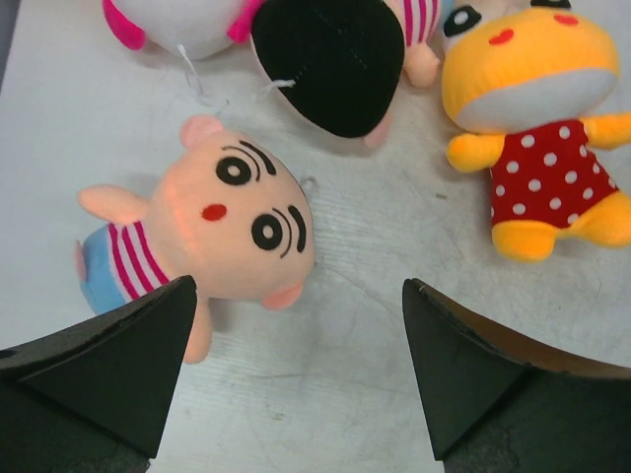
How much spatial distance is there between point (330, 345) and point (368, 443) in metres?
0.087

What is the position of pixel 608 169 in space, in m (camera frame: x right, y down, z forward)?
(0.258, -0.062, 0.335)

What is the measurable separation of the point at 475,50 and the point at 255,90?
176 mm

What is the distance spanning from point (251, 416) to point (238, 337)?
0.066 m

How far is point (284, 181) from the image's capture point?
25.6 cm

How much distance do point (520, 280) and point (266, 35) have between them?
278 mm

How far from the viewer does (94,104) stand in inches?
13.03

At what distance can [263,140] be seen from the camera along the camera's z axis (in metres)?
0.332

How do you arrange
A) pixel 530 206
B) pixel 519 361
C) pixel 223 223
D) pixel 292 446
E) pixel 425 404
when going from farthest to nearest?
pixel 292 446
pixel 530 206
pixel 223 223
pixel 425 404
pixel 519 361

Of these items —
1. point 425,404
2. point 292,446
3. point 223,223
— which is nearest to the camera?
point 425,404

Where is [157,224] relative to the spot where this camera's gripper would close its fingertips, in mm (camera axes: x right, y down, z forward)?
(-92, -27, 89)

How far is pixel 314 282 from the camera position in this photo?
1.070ft

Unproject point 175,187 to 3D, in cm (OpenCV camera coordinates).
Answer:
(-8.5, -3.3, 23.6)

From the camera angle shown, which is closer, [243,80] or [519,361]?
[519,361]

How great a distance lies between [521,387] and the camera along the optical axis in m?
0.065

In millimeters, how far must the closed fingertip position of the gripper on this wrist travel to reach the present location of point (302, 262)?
105

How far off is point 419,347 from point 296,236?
135mm

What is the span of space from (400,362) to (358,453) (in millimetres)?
83

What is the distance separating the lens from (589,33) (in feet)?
0.836

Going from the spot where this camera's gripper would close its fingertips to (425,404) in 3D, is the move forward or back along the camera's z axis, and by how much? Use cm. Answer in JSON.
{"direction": "back", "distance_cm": 2.8}

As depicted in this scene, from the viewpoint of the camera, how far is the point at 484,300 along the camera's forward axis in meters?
0.327

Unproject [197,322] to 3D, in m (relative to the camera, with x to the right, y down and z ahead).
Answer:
(-0.080, 0.057, 0.267)

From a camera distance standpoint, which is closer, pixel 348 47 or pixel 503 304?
pixel 348 47

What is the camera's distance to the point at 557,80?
253mm

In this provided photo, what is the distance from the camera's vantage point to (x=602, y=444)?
2.03 inches

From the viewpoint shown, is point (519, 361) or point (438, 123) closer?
point (519, 361)

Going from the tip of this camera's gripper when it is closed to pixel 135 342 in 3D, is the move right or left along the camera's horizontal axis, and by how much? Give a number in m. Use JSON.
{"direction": "left", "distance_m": 0.042}
